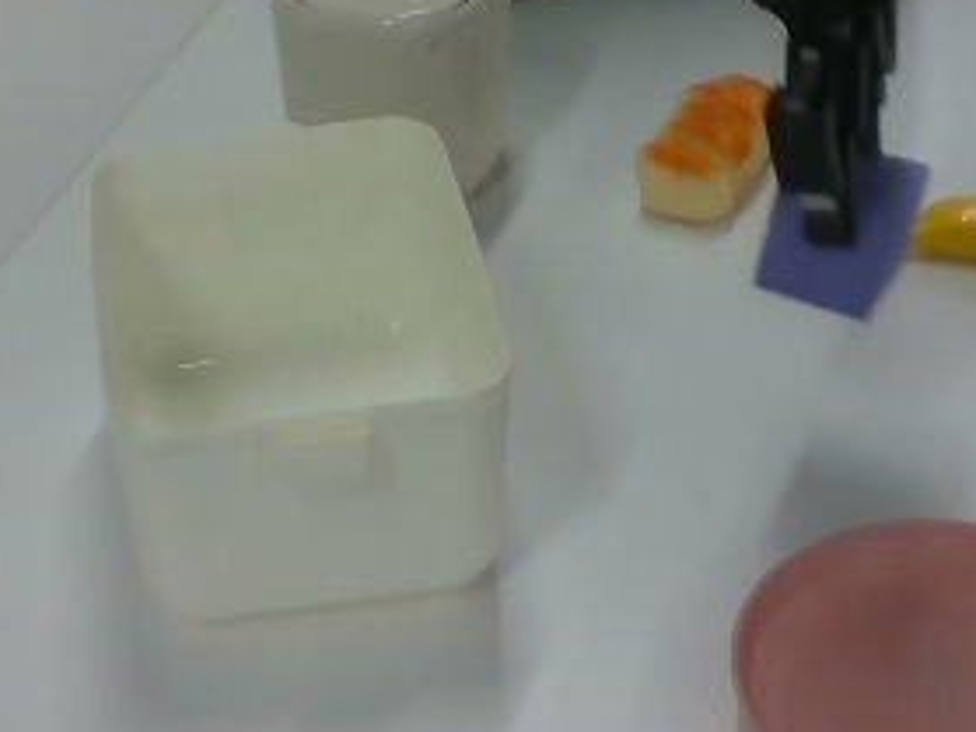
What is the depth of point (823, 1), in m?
0.92
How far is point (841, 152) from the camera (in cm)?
96.7
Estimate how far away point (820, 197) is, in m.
0.99
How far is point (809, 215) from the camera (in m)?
0.99
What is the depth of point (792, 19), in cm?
93.4
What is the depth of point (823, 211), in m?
0.99
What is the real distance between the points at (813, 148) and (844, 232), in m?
0.07
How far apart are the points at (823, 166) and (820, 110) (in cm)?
3.3
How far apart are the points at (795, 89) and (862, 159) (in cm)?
12.5
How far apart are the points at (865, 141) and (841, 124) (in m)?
0.07
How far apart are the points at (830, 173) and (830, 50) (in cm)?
5.4
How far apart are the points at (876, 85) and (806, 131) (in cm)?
9.4
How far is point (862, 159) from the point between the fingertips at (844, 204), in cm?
2.8
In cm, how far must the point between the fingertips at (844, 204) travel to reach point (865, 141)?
3.3
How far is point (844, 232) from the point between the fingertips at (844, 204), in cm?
3.3
